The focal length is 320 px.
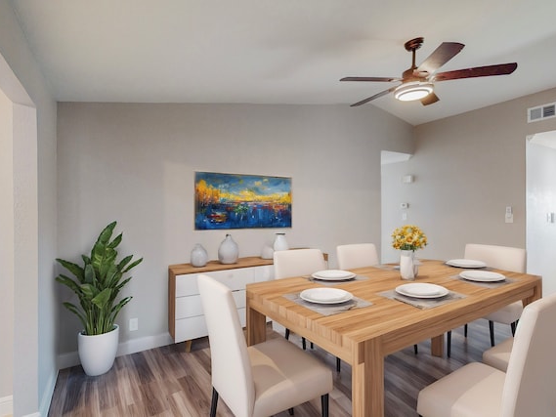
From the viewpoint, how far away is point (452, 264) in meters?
2.53

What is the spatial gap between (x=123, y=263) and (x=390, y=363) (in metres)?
2.32

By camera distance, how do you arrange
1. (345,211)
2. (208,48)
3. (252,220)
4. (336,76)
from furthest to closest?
(345,211) > (252,220) > (336,76) > (208,48)

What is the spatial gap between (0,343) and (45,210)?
0.89m

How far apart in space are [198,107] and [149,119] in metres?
0.50

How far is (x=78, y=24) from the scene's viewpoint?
161 cm

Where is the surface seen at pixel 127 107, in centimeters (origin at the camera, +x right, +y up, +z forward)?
(-136, 91, 288)

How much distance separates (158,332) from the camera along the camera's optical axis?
3012 mm

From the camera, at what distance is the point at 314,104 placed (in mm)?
3966

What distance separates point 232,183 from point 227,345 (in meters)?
2.14

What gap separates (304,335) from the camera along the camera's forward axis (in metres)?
1.49

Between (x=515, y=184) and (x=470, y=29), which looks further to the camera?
(x=515, y=184)

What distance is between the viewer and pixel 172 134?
308 cm

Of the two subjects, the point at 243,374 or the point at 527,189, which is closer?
the point at 243,374

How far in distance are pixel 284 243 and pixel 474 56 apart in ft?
8.20

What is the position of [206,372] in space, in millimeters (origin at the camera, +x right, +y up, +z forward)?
(-566, -1303, 2528)

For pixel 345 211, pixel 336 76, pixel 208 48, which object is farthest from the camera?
pixel 345 211

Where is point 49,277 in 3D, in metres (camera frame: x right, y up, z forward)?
(-1.63, -0.49, 2.27)

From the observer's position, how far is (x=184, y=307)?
9.26ft

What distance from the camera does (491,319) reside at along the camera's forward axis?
2.56 meters

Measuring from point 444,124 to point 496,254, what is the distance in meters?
2.57

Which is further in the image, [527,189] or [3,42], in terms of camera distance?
[527,189]

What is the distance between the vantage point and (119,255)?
9.32 feet
